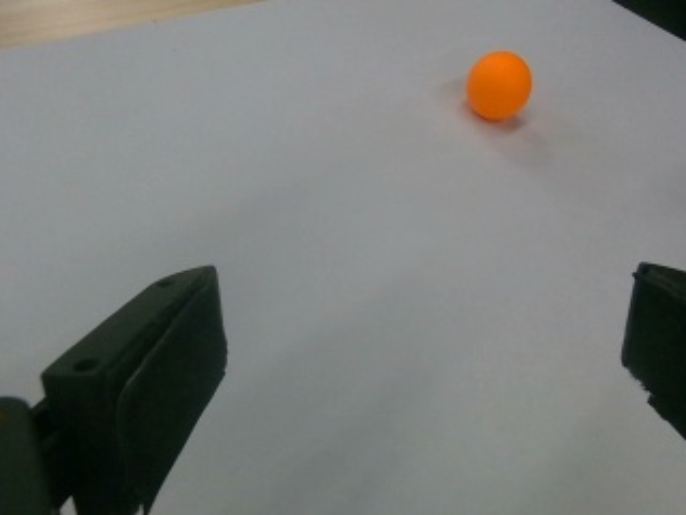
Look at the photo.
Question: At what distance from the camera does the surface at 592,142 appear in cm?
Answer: approximately 29.1 cm

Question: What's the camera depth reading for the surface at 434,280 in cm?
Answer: approximately 21.2 cm

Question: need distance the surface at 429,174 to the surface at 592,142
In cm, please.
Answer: approximately 12.4 cm

